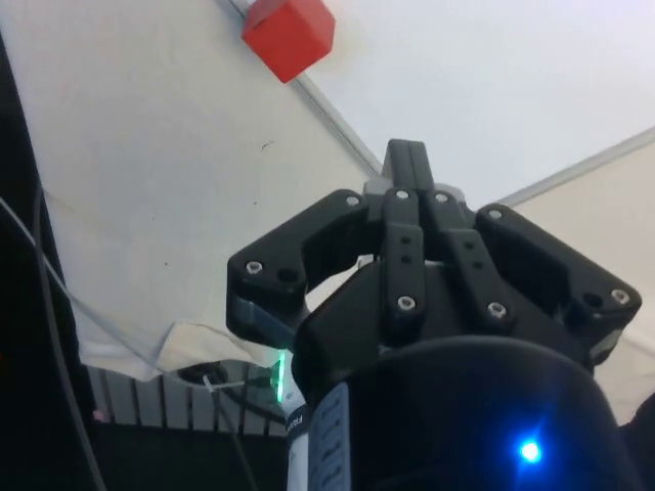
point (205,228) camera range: 68.7 cm
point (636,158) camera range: 59.6 cm
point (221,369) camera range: 87.1 cm
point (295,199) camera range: 65.5 cm
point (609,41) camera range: 51.5 cm
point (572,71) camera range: 53.5 cm
